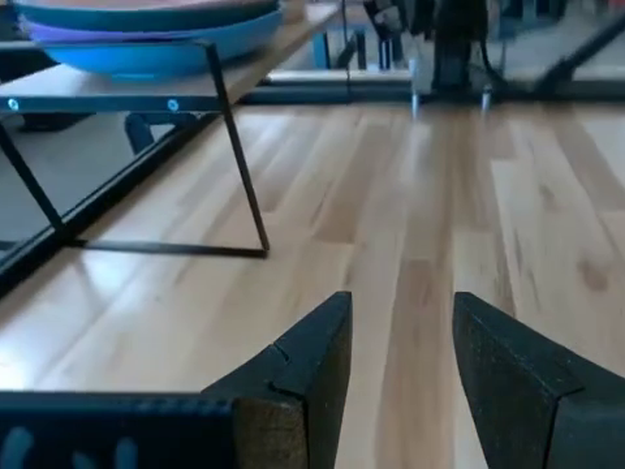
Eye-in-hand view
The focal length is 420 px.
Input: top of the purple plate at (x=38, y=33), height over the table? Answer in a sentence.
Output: Its top is 19.1 centimetres up.
